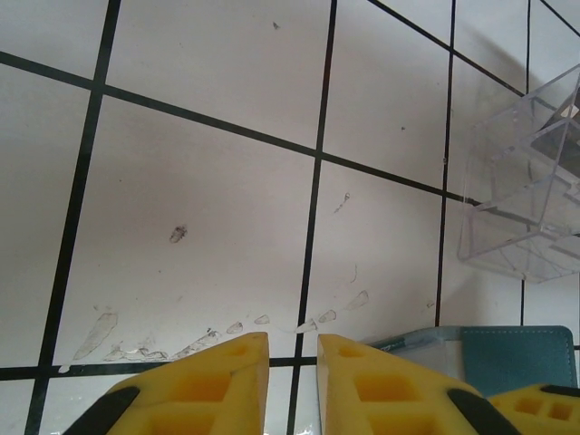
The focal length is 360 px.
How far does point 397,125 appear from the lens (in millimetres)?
211

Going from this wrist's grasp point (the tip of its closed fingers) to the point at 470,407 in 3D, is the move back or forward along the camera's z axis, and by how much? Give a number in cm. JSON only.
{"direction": "back", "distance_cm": 3.6}

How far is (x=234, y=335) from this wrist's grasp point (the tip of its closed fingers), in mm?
65

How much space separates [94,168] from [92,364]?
0.070 meters

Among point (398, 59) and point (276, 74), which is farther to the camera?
point (398, 59)

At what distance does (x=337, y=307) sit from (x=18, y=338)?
0.427ft

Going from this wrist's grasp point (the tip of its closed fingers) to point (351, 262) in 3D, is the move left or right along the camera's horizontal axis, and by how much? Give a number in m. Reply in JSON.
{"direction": "right", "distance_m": 0.031}

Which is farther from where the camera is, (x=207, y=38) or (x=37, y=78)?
(x=207, y=38)

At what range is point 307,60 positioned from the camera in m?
0.180

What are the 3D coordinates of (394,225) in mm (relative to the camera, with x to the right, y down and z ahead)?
(61, 3, 205)

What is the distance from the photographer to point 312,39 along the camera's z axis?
182mm

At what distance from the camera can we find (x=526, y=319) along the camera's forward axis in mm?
272

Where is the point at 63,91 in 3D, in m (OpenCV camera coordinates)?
(-0.079, -0.045, 0.125)

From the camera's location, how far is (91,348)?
125 mm

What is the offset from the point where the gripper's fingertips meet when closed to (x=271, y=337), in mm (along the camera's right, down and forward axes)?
(-9, 19, 67)

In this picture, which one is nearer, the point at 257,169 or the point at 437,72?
the point at 257,169

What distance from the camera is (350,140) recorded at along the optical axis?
19.1 centimetres

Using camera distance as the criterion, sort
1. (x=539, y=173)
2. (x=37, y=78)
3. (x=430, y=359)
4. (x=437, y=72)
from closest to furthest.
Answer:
(x=37, y=78), (x=430, y=359), (x=437, y=72), (x=539, y=173)

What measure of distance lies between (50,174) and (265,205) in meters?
0.083

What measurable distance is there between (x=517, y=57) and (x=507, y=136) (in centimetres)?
7.2

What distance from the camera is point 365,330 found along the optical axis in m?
0.189

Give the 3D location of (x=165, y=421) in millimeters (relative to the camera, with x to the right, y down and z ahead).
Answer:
(-20, 33, 57)

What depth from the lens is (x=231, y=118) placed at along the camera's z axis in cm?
15.7

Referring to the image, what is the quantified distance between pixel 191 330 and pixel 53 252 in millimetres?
57

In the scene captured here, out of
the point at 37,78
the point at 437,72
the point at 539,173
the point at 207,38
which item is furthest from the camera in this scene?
the point at 539,173

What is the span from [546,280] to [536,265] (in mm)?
27

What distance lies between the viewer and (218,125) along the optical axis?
0.154m
